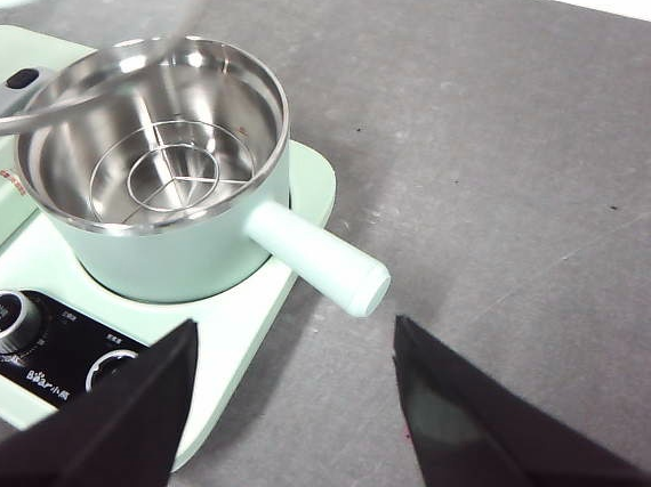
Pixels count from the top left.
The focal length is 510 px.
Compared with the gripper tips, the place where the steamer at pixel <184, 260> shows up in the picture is higher.
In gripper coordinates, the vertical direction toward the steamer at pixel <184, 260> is down.
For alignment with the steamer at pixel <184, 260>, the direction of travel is left.
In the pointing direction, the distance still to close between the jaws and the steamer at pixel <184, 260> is 153 millimeters.
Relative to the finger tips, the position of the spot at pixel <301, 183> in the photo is higher.
